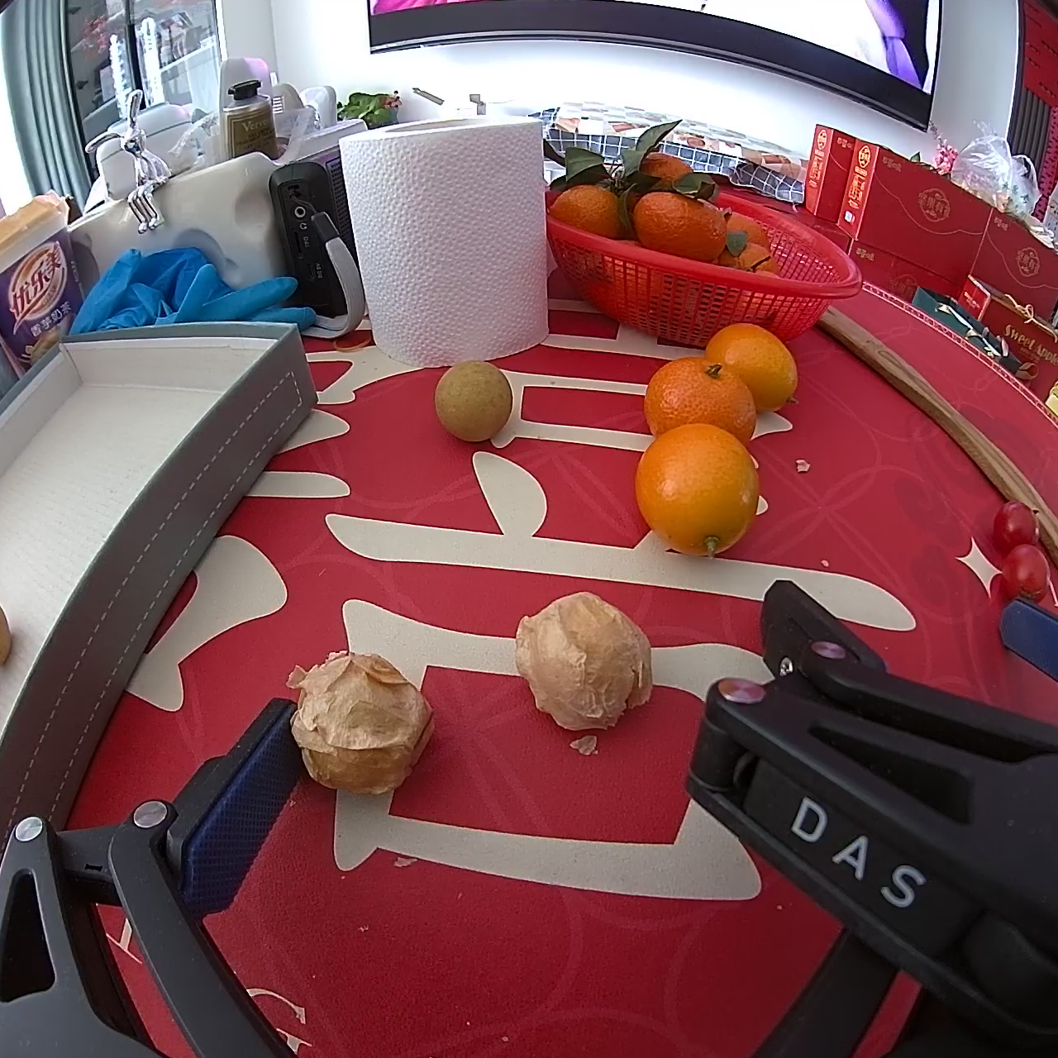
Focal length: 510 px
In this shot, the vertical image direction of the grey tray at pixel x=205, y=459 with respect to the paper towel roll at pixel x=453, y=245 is down.
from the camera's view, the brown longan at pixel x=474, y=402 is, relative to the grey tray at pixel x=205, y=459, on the right.
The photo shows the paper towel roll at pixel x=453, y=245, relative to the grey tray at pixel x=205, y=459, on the right.
